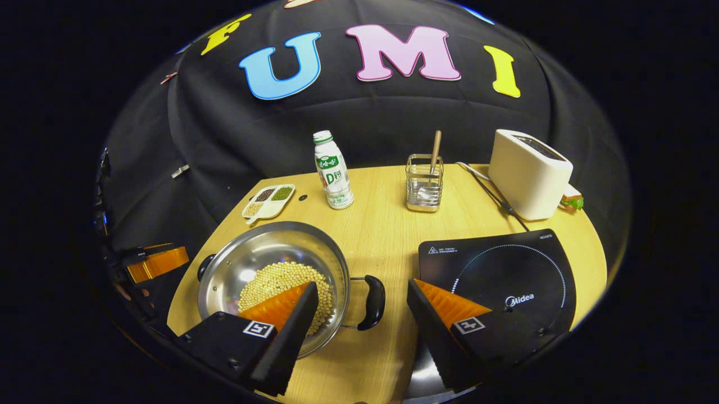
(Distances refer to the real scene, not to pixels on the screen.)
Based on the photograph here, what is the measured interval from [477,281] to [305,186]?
1.810 feet

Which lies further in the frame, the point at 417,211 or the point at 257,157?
the point at 257,157

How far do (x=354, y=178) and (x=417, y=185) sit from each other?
0.800 ft

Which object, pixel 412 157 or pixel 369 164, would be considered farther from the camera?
pixel 369 164

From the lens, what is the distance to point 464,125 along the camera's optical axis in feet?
1.77

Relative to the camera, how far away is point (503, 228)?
288 millimetres

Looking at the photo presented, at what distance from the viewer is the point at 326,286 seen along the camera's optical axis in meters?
0.25

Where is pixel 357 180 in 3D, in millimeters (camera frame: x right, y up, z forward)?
(-10, 89, 538)

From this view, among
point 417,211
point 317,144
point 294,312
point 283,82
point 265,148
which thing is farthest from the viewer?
point 265,148

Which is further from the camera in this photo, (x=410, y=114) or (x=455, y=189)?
(x=410, y=114)

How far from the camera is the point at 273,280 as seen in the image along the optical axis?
0.28m

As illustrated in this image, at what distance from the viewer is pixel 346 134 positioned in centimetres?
62.3

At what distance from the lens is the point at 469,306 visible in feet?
0.27

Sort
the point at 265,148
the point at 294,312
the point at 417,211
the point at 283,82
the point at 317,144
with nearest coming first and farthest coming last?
the point at 294,312 → the point at 317,144 → the point at 417,211 → the point at 283,82 → the point at 265,148

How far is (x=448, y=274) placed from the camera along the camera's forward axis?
8.03 inches

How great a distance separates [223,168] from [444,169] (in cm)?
90.7

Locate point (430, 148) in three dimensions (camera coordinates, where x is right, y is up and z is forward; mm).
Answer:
(271, 258, 630)

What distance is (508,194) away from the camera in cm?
32.2

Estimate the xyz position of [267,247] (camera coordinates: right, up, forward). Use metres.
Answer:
(-0.182, -0.090, 0.308)

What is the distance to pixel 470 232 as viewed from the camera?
0.31 m

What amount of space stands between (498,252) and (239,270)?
0.45 m

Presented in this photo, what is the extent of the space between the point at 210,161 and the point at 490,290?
1011 millimetres

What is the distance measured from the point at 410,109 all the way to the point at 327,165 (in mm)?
418
